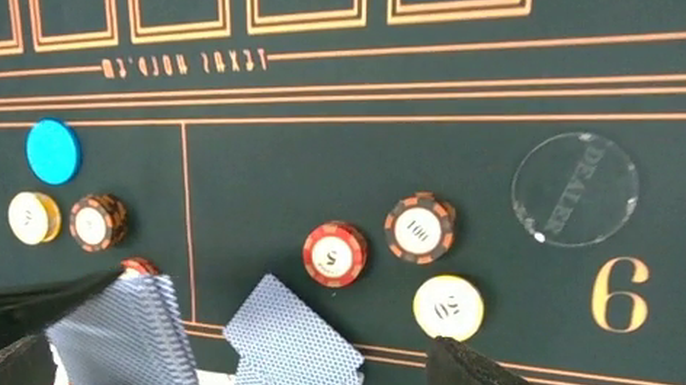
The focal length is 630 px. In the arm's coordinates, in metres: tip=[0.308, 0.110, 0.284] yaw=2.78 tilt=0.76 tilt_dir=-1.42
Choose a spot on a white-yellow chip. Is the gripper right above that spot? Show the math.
White-yellow chip: at (446, 298)
Going straight down, the gripper lands at: (439, 212)
Gap right in the picture ≈ 0.007 m
Gap up in the picture ≈ -0.052 m
Picture right, in the arm's axes = (cos(yaw), sin(yaw)) = (cos(2.78), sin(2.78)) = (-0.935, 0.354)
Picture up, in the arm's axes = (-sin(yaw), cos(yaw)) = (-0.354, -0.935)
Move = gap right × picture right + gap up × picture up = 0.007 × (-0.935, 0.354) + (-0.052) × (-0.354, -0.935) = (0.012, 0.051) m
Target = tip + move = (0.308, 0.110) + (0.012, 0.051) = (0.320, 0.161) m
Length of the move = √(0.012² + 0.051²) = 0.052 m
Lined up (within 0.02 m)? 0.052 ≥ 0.02, so no
